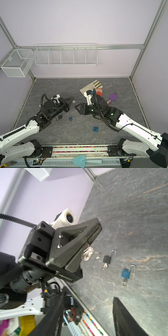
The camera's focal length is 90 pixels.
(1) vertical offset, wrist-cam image, gripper line to the key @ (87, 254)
I need it in inches. Answer in a sentence.
Solution: In the gripper frame, the key @ (87, 254)'s up/down displacement from the approach line is 1.1 inches up.
(2) Suppose you drive the end effector forward by 1 inch. Would you still come up short of the key @ (87, 254)?
Solution: Yes
(3) For the black padlock @ (107, 259), what's the left/right correction for the gripper in inches? Answer in a sentence.
Solution: The off-center distance of the black padlock @ (107, 259) from the gripper centerline is 3.4 inches to the right.
(4) In the left-right direction, how far is the smaller blue padlock @ (125, 273) from the fingers in inches? Answer in a sentence.
Solution: The arm's lateral step to align the jaws with the smaller blue padlock @ (125, 273) is 5.4 inches to the right.
